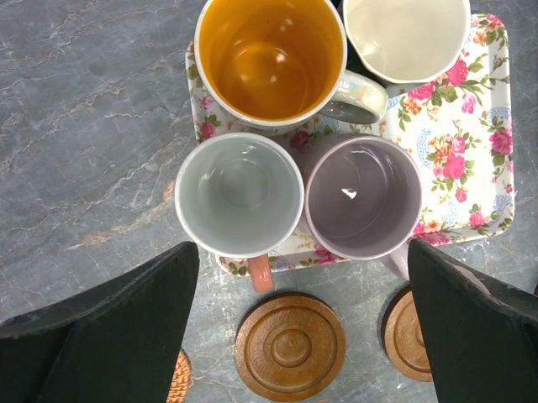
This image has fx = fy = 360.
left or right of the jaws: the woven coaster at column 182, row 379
left

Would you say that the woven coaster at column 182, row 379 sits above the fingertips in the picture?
no

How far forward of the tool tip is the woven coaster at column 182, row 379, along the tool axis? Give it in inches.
approx. 0.3 inches

